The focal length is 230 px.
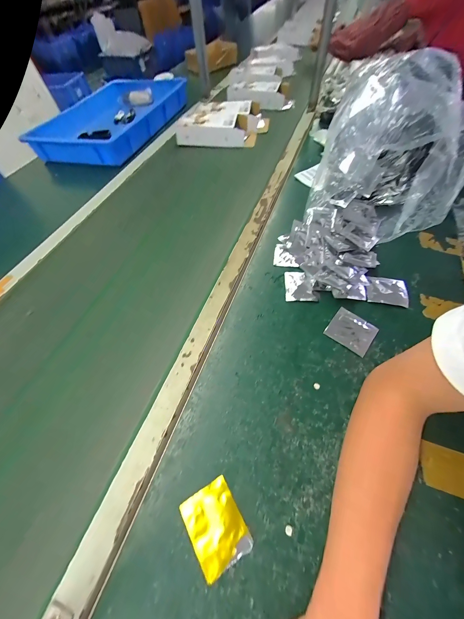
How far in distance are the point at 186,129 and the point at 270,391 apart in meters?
0.770

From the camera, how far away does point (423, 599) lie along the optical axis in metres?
0.232

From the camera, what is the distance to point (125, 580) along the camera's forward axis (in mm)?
249

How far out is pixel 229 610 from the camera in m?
0.232

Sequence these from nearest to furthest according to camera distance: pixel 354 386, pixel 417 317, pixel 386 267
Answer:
pixel 354 386, pixel 417 317, pixel 386 267

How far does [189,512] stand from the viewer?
0.895 ft

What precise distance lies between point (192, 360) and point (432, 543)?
1.162 ft

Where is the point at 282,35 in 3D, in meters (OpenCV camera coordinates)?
(0.243, -1.322, 1.108)

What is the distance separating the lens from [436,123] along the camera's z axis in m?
0.405

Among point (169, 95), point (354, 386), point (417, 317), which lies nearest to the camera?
point (354, 386)

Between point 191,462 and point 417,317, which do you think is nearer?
point 191,462

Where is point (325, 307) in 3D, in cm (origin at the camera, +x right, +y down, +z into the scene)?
(16.7, -0.3, 40.9)

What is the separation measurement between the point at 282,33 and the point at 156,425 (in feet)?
5.615

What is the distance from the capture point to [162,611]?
0.236 m

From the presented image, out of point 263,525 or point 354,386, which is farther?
point 354,386

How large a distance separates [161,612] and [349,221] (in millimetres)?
657

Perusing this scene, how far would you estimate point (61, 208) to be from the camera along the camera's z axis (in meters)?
1.442

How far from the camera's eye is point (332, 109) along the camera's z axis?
0.785 m

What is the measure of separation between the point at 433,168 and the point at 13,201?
188.6cm

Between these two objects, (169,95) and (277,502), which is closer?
(277,502)

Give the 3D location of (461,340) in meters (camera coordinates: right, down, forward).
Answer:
(0.203, 0.027, 0.202)

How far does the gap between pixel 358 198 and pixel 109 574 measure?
75.6 cm

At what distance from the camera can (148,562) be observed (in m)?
0.255
